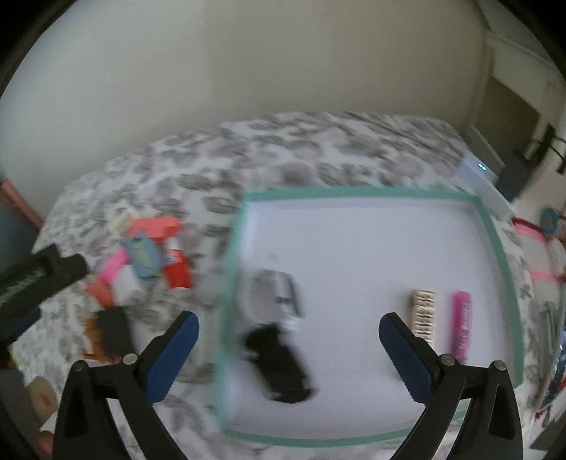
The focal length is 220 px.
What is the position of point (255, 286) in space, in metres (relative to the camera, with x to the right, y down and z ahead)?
(-0.027, 0.032, 0.182)

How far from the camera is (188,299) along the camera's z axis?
0.210m

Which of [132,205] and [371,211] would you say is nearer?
[371,211]

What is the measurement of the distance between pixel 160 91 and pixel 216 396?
0.563 m

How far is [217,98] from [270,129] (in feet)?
0.544

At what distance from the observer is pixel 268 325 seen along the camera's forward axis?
16.4cm

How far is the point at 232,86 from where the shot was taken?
0.346m

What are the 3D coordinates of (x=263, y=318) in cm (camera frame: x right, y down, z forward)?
(-1.9, 5.6, 16.8)

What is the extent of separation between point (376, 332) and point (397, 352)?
9.6cm

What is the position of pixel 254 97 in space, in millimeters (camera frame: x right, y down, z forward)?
(-67, -316, 369)

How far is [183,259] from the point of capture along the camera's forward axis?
0.225 meters

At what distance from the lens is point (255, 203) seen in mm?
236

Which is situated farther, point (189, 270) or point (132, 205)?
point (132, 205)

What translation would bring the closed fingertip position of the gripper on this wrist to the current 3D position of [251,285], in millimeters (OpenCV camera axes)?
(-32, -5, 57)

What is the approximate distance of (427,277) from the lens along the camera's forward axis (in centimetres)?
18.3

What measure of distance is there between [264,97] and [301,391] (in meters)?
0.483

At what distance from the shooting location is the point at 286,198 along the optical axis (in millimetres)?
230

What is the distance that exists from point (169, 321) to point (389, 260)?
0.775ft

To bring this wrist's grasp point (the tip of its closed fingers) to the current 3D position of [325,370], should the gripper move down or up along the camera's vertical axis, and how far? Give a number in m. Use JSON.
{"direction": "down", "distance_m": 0.064}

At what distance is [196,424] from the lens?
144mm

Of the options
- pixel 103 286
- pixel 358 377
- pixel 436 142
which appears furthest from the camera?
pixel 436 142

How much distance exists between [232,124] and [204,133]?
0.196 ft

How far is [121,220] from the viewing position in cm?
25.5

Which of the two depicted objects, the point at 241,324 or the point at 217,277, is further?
the point at 217,277

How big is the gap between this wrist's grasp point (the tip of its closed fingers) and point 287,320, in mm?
37

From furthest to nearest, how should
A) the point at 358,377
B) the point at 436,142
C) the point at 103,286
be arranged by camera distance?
the point at 436,142
the point at 103,286
the point at 358,377

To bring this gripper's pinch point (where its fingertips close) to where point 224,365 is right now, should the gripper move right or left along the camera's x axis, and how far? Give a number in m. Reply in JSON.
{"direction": "left", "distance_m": 0.052}
